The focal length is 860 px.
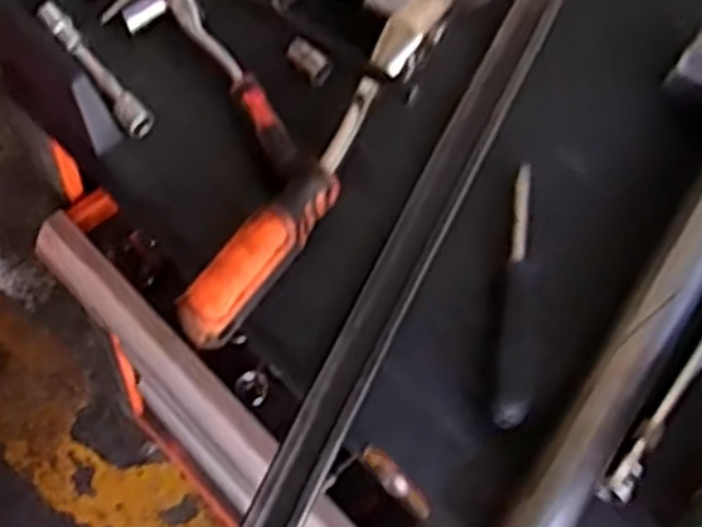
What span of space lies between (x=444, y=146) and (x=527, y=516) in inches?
8.29

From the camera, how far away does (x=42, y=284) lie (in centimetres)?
132.4

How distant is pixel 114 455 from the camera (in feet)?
4.002

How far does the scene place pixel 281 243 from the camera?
435 mm

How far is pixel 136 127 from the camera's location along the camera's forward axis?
48.0 cm

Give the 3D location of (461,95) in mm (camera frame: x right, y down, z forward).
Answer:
(59, -93, 517)

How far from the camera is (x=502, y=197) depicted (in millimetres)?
492

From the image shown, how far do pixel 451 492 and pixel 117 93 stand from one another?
28.0cm

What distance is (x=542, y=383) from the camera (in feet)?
1.449

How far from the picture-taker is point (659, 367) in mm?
439

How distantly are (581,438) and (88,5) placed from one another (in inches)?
14.50

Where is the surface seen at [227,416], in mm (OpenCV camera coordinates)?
(-82, 101, 559)

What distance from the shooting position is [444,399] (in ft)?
1.467

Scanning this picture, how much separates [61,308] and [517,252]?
1007 mm

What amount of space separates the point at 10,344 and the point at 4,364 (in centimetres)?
3.4

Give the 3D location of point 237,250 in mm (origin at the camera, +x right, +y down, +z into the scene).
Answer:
(-58, -6, 431)

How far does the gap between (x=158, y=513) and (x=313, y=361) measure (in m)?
0.851

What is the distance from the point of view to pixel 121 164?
48.5 centimetres
